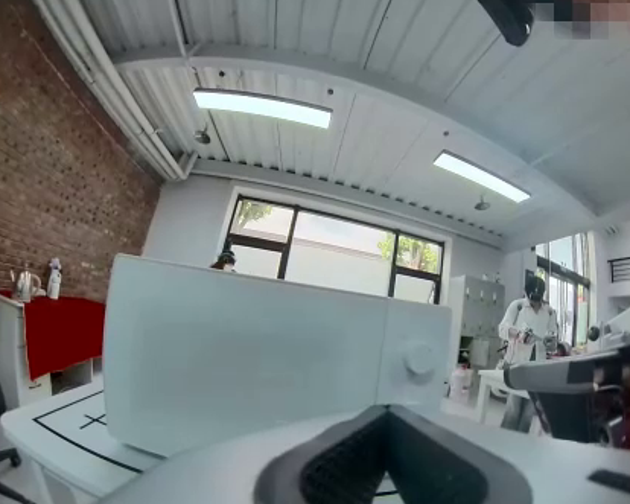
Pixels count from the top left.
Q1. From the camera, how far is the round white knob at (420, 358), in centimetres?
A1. Its depth is about 23 centimetres.

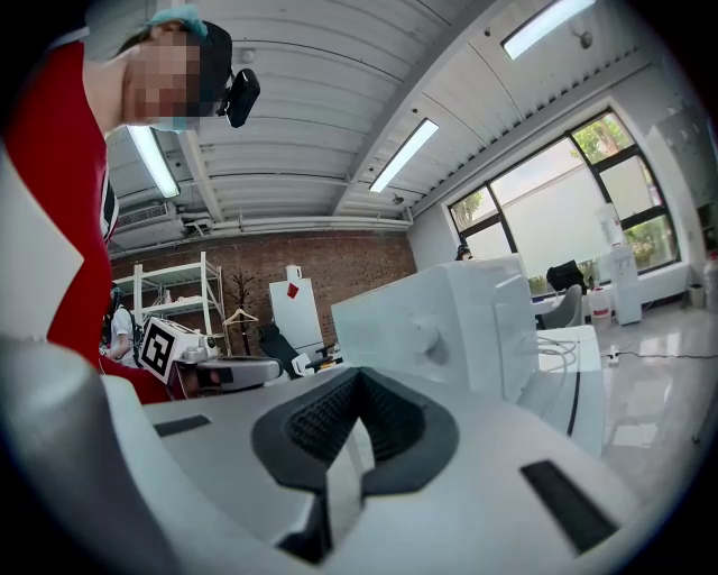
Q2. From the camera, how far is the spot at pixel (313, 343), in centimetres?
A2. Its depth is about 197 centimetres.

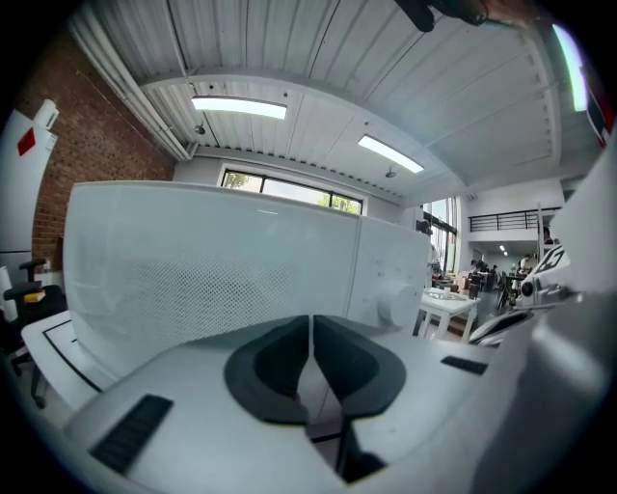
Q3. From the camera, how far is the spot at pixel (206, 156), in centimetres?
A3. Its depth is about 246 centimetres.

